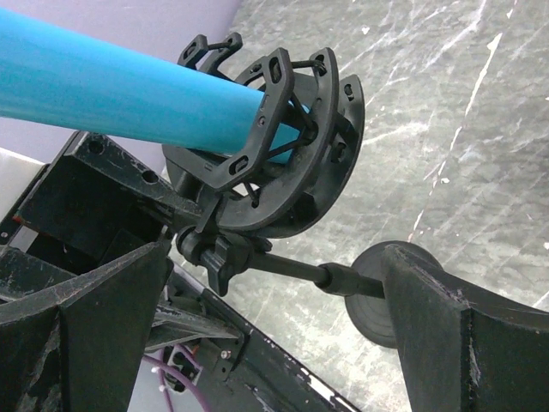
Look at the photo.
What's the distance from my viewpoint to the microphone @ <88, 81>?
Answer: 12.4 cm
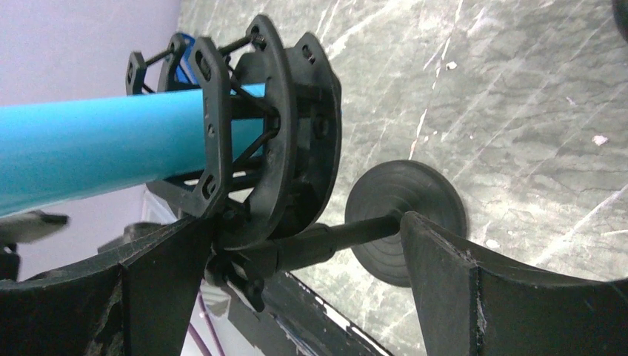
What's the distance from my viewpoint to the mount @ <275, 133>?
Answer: 10.8 cm
